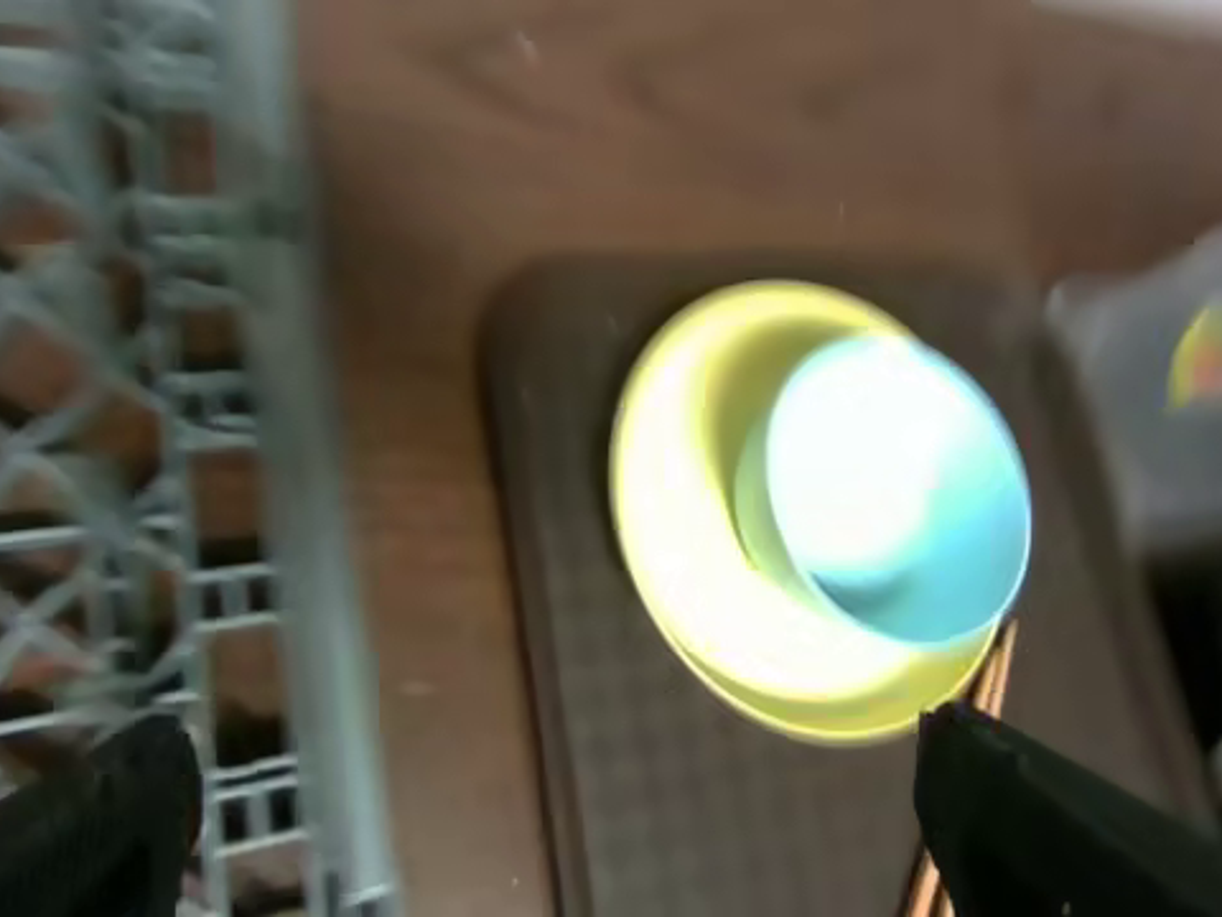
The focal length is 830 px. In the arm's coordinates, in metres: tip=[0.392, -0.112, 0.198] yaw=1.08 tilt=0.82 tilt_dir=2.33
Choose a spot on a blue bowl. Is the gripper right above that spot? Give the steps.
Blue bowl: at (894, 480)
Spot straight below the gripper: (345, 731)
Error right in the image ≈ 0.225 m
Error up in the image ≈ 0.108 m
Image right, in the arm's axes = (cos(yaw), sin(yaw)) = (cos(1.08), sin(1.08)) = (0.471, 0.882)
Image up, in the arm's axes = (-sin(yaw), cos(yaw)) = (-0.882, 0.471)
Move = error right * image right + error up * image up = 0.225 * (0.471, 0.882) + 0.108 * (-0.882, 0.471) = (0.011, 0.249) m
Goal = tip + move = (0.392, -0.112) + (0.011, 0.249) = (0.403, 0.137) m
Distance to move = sqrt(0.011^2 + 0.249^2) = 0.249 m
Lined up (within 0.02 m)? 0.249 >= 0.02, so no
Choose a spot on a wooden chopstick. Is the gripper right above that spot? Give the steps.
Wooden chopstick: at (986, 686)
Spot straight below the gripper: (345, 731)
Error right in the image ≈ 0.269 m
Error up in the image ≈ 0.021 m
Image right, in the arm's axes = (cos(yaw), sin(yaw)) = (cos(1.08), sin(1.08)) = (0.471, 0.882)
Image up, in the arm's axes = (-sin(yaw), cos(yaw)) = (-0.882, 0.471)
Move = error right * image right + error up * image up = 0.269 * (0.471, 0.882) + 0.021 * (-0.882, 0.471) = (0.108, 0.247) m
Goal = tip + move = (0.392, -0.112) + (0.108, 0.247) = (0.500, 0.135) m
Distance to move = sqrt(0.108^2 + 0.247^2) = 0.270 m
Lined up (within 0.02 m)? 0.270 >= 0.02, so no
